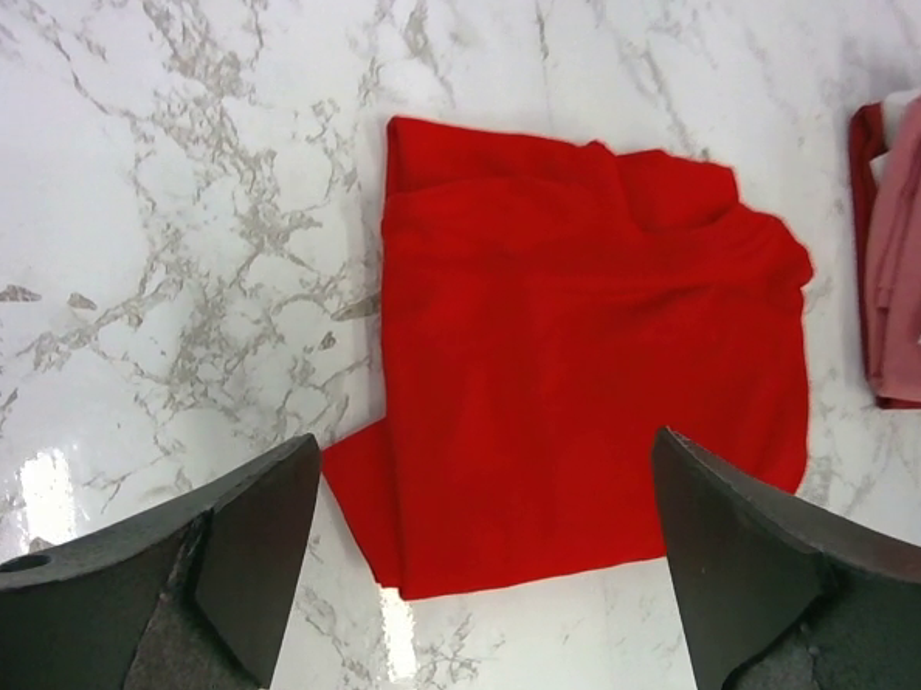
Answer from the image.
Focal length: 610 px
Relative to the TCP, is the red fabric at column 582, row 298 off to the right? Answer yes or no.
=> yes
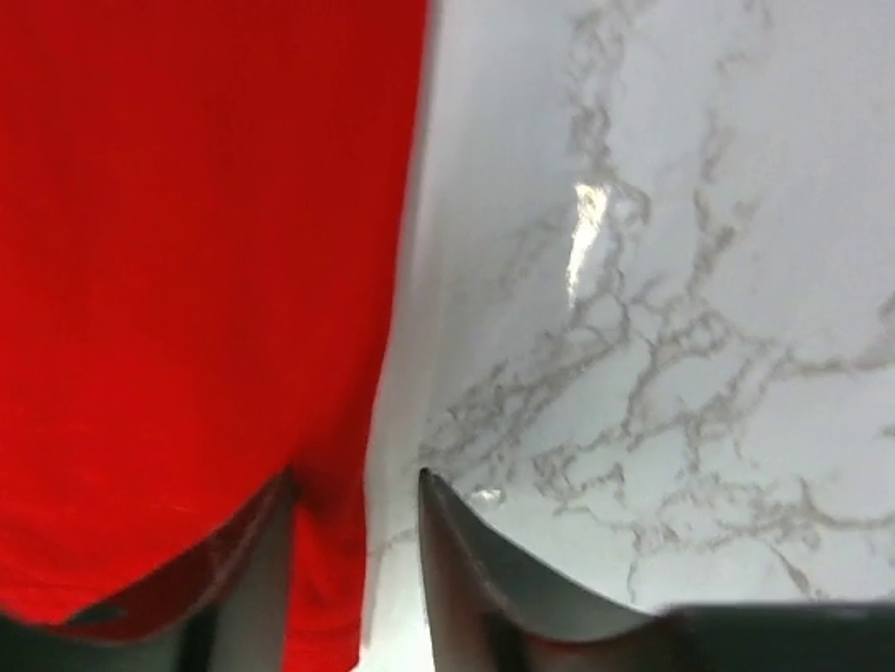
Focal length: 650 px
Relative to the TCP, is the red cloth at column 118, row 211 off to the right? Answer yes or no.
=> no
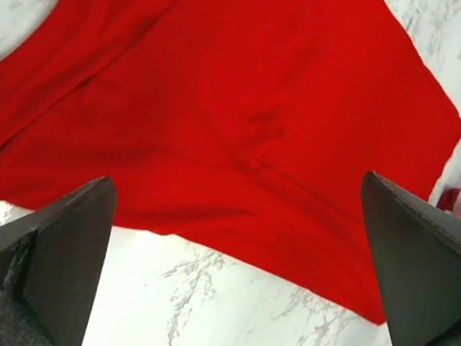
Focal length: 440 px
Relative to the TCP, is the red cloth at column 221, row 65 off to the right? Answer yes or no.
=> no
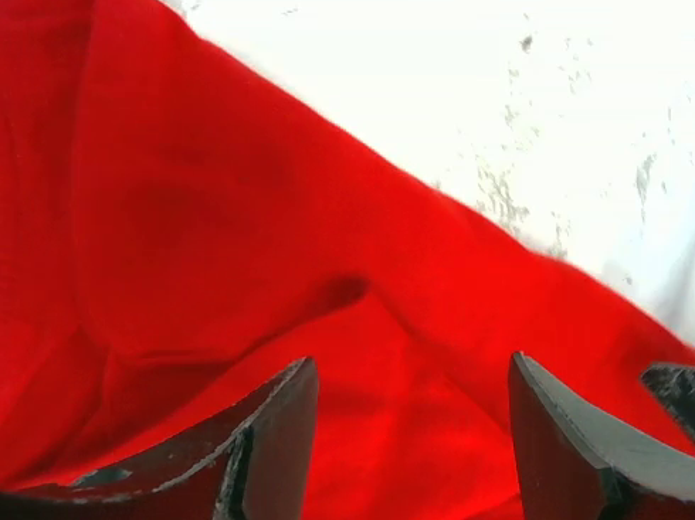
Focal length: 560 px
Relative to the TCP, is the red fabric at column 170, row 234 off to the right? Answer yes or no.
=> no
